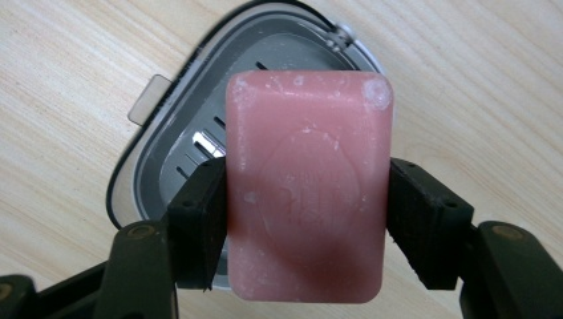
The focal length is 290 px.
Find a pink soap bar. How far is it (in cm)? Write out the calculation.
Position in the image: (310, 116)
Edges: (309, 72), (309, 301)
Span in pixels = 301 - 72 = 229 px
True span ≈ 6.8 cm
Distance = focal length * true span / span in pixels = 290 * 6.8 / 229 = 8.6 cm
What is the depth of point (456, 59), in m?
0.16
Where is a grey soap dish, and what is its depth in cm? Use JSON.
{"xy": [274, 36], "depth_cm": 13.5}
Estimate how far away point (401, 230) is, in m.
0.08
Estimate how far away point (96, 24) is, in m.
0.16
